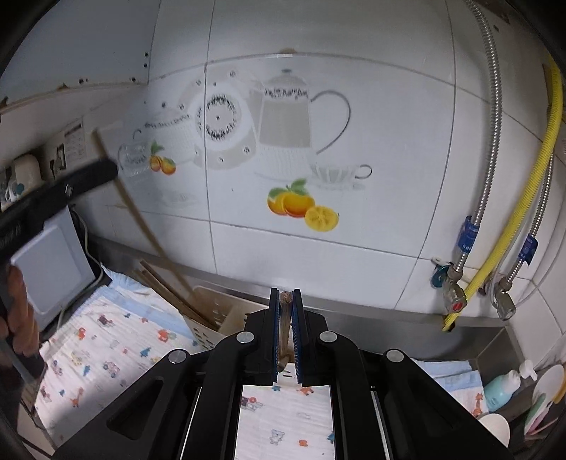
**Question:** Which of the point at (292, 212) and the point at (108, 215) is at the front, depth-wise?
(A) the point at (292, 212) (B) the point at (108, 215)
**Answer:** (A) the point at (292, 212)

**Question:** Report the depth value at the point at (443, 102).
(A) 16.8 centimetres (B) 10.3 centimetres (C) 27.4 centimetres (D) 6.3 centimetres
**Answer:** (A) 16.8 centimetres

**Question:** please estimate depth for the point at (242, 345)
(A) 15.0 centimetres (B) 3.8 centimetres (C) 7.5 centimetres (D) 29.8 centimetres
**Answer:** (C) 7.5 centimetres

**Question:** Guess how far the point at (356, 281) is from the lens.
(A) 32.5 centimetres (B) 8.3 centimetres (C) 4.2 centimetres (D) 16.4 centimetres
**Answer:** (A) 32.5 centimetres

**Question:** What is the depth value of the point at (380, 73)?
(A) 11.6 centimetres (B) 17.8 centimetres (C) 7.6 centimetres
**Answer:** (B) 17.8 centimetres

